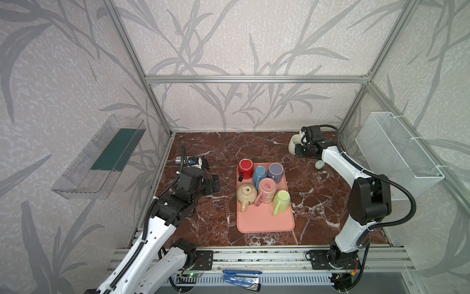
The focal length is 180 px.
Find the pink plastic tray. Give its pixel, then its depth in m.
(282, 185), 0.982 m
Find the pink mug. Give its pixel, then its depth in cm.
(267, 185), 85.6 cm
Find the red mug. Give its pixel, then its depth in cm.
(245, 165), 96.1 cm
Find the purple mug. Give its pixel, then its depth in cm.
(276, 169), 94.6 cm
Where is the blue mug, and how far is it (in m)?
(260, 172), 0.910 m
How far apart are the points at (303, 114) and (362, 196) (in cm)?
78.6
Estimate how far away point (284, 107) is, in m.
1.151
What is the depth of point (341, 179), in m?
1.006
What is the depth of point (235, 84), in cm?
102.1
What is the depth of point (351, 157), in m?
1.162
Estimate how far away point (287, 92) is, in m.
1.062
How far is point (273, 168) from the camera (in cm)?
95.2
